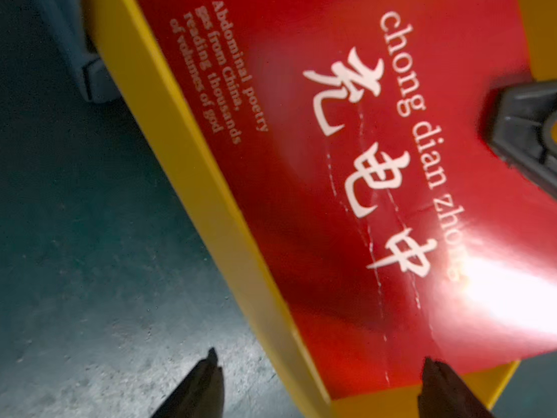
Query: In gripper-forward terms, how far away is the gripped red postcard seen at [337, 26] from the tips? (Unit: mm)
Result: About 38mm.
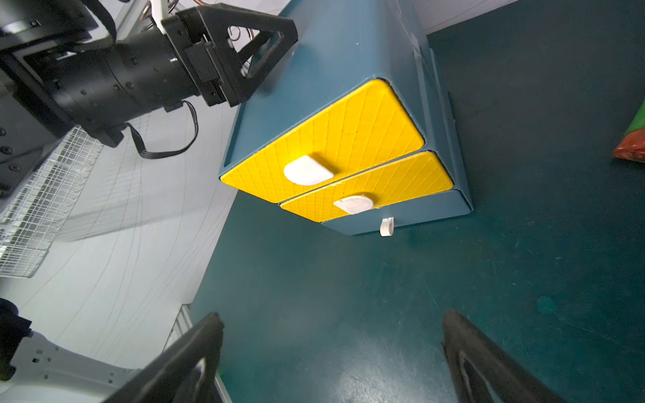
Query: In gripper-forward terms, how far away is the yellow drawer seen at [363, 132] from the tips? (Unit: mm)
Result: About 98mm.
